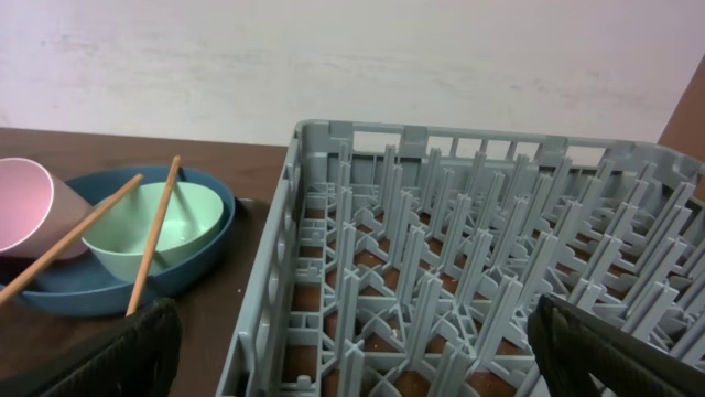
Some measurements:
Input: I need the approach-axis distance from the fingertips to the mint green bowl at (116, 237). (in centimetres) A rough figure will do.
Output: 22 cm.
Input: Say the depth of the wooden chopstick at (20, 281). (in centimetres) A rough figure will do.
Output: 24 cm.
Input: How far is the dark blue bowl at (91, 299) laterally from where the fingertips are (centimetres)? A rough figure will do.
Output: 18 cm to the left.
